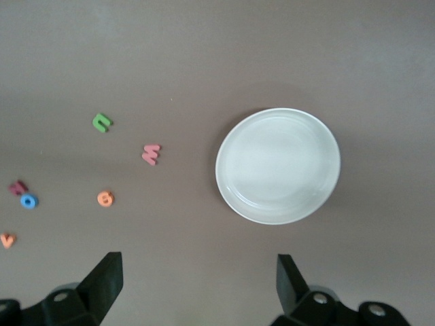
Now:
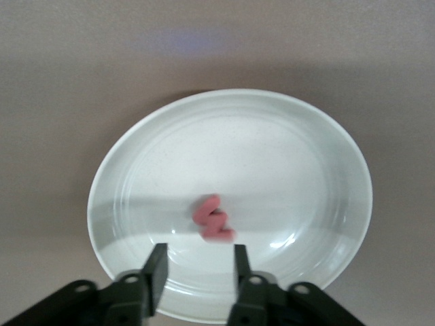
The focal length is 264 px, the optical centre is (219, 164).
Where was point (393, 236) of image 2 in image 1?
[354, 190]
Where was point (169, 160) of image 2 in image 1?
[253, 136]
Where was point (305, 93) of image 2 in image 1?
[313, 113]
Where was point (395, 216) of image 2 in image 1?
[355, 179]
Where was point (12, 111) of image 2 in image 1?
[194, 108]
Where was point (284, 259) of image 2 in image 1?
[298, 194]
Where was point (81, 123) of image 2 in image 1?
[220, 116]
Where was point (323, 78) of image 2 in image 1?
[321, 108]
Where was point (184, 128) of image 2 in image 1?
[262, 122]
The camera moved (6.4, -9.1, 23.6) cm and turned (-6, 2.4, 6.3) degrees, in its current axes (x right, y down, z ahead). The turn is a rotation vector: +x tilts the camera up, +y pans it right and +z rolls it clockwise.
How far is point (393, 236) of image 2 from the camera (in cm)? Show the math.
Same point in image 1: (354, 190)
Lens distortion: small
With the camera's turn undone = (354, 190) rotated by (6, -2.4, -6.3) degrees = (341, 148)
Disparity in y = 148 - 236 = -88 px
Pixels from centre = 148 - 164 = -16 px
Depth = (focal length × move down - pixels from centre × move ahead) / disparity = (264 × (-9.1) - (-16) × 23.6) / (-88) = (-2402.4 - (-377.6)) / (-88) = -2024.8 / (-88) = 23.0 cm
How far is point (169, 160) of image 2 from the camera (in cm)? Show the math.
Same point in image 1: (253, 136)
Lens distortion: small
With the camera's turn undone = (253, 136) rotated by (6, -2.4, -6.3) degrees = (237, 105)
Disparity in x = 237 - 169 = 68 px
Pixels from centre = 237 - 219 = 18 px
Depth = (focal length × move right - pixels from centre × move ahead) / disparity = (264 × 6.4 - 18 × 23.6) / 68 = (1689.6 - 424.8) / 68 = 1264.8 / 68 = 18.6 cm
